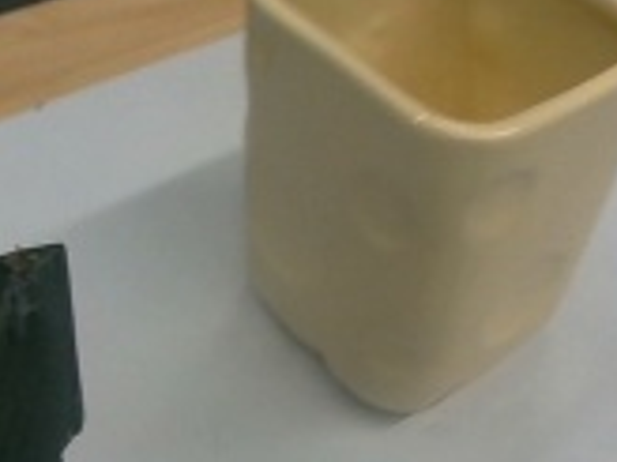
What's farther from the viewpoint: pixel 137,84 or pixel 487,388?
Pixel 137,84
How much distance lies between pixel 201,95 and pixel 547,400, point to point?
Approx. 18.3 centimetres
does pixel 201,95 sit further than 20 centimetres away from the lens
Yes
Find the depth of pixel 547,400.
Approx. 24.4 centimetres
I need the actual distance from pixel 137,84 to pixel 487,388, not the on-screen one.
Approx. 18.9 centimetres
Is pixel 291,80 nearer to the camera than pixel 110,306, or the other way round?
Pixel 291,80
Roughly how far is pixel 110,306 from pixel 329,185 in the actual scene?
Approx. 10.1 centimetres
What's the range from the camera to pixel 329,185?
Approx. 19.2 centimetres
